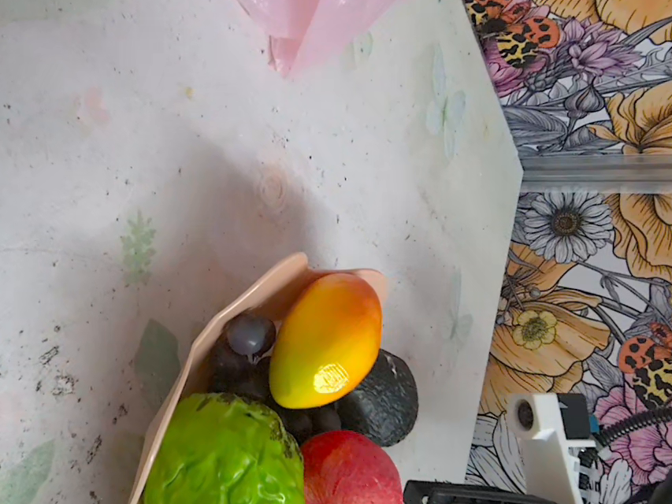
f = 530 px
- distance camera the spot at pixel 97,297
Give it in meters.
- 0.232m, roughly.
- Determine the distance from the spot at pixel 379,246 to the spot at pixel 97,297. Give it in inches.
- Somewhere around 11.3in.
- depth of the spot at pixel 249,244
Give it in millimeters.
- About 325mm from the camera.
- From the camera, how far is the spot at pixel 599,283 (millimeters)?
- Close to 861mm.
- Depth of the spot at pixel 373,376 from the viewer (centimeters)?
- The camera is 31.0cm from the spot at pixel 373,376.
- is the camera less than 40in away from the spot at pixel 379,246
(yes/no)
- yes
